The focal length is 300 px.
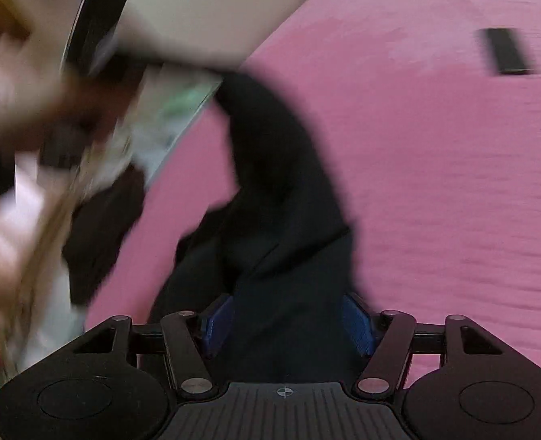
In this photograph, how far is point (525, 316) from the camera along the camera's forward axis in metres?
0.194

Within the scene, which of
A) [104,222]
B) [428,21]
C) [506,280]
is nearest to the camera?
[506,280]

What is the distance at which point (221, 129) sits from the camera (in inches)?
28.21

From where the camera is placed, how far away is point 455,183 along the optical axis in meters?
0.309

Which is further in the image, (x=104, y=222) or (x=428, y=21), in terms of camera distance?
(x=104, y=222)

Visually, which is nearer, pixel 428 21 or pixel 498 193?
pixel 498 193

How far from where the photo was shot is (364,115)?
456mm

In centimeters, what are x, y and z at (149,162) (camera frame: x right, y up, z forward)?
(-38.4, 18.2, 88.2)

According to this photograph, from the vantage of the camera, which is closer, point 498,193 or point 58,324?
point 498,193

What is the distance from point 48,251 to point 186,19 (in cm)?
120.7

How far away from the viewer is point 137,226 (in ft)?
2.323

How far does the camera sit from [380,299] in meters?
0.294

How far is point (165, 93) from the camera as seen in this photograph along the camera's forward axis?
1.035m

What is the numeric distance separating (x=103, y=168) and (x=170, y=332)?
4.468ft

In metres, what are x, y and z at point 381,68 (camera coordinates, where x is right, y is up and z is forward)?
(0.213, 0.295, 0.500)

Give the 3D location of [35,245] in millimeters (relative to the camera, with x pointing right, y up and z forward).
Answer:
(-1170, -122, 1143)

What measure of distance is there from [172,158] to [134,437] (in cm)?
82.3

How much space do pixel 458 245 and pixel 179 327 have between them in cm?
29.6

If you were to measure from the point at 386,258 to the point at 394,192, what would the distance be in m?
0.090

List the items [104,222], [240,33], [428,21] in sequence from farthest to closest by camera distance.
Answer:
[240,33]
[104,222]
[428,21]

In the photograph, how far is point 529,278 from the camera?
208 mm

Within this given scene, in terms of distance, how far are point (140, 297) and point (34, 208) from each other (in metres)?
1.062

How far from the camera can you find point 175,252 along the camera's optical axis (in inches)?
20.84
